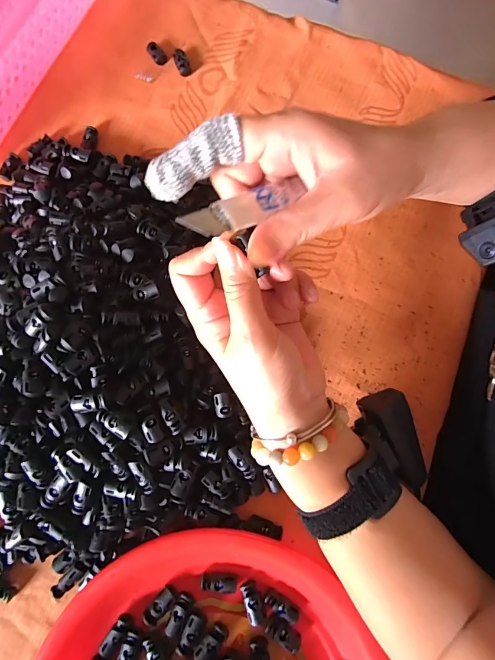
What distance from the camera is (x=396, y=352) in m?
0.32

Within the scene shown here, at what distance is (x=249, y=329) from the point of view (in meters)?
0.19

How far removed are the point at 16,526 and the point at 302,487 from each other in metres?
0.21

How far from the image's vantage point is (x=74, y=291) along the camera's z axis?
0.887 feet

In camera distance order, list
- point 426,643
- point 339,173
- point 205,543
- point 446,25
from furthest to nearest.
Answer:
point 446,25, point 205,543, point 426,643, point 339,173

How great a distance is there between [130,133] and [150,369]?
0.842 ft

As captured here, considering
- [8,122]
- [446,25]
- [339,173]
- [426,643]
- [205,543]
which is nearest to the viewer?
[339,173]

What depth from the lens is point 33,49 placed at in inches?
13.64

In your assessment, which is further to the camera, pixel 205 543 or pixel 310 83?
pixel 310 83

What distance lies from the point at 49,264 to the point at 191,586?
0.908ft

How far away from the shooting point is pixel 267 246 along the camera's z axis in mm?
178

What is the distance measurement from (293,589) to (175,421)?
158 millimetres

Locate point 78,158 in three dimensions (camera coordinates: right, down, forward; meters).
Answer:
(-0.162, -0.164, 0.343)

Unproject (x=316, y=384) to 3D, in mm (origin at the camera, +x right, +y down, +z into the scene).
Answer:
(44, 34, 228)

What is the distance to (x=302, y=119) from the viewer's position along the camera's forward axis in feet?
0.58

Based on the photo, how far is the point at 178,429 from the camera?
25.9 cm

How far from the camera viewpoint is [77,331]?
0.830ft

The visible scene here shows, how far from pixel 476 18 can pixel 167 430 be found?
1.97 meters

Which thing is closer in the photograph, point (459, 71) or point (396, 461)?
point (396, 461)

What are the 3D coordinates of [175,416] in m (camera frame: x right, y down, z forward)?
(-0.053, 0.063, 0.260)

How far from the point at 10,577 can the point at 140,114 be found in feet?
1.43

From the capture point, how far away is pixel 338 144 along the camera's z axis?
0.18m

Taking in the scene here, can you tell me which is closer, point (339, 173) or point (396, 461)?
point (339, 173)
